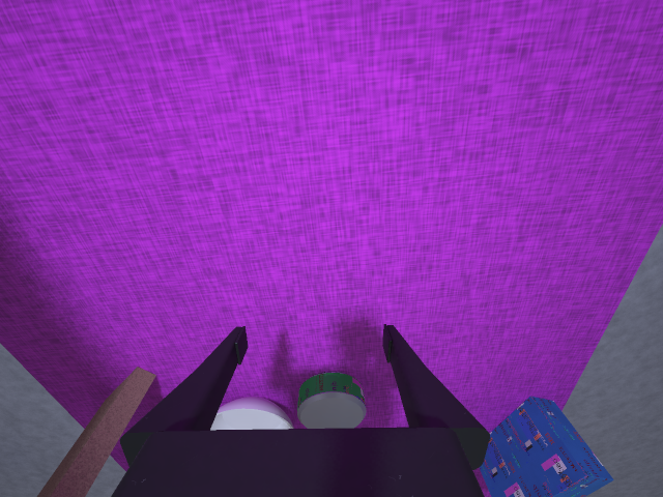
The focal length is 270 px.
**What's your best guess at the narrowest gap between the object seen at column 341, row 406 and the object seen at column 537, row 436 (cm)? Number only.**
23.3

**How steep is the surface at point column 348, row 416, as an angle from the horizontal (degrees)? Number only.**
0

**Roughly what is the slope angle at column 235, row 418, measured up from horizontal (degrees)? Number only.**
0

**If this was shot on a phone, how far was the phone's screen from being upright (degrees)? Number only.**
61

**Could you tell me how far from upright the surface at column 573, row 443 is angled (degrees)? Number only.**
0

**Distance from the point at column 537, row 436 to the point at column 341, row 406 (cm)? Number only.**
27.2

